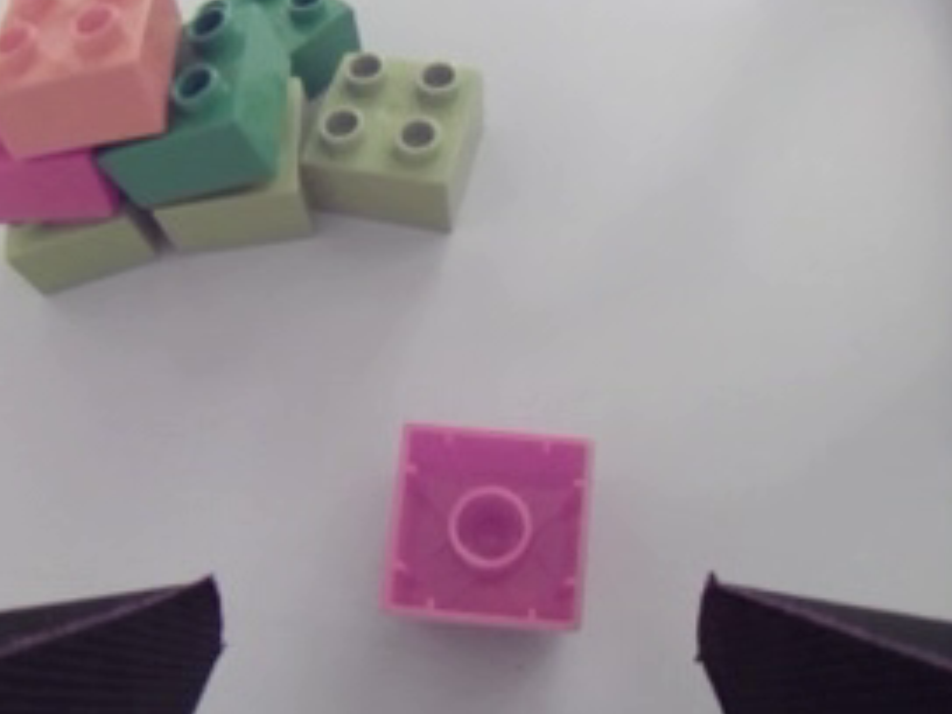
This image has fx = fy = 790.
Input: Which way must the green brick located at <393, 138> move to reach the small pink brick located at <50, 190>, left or right?
Output: Left
Input: Is the green brick located at <393, 138> wider than 1 centimeter across?
Output: Yes
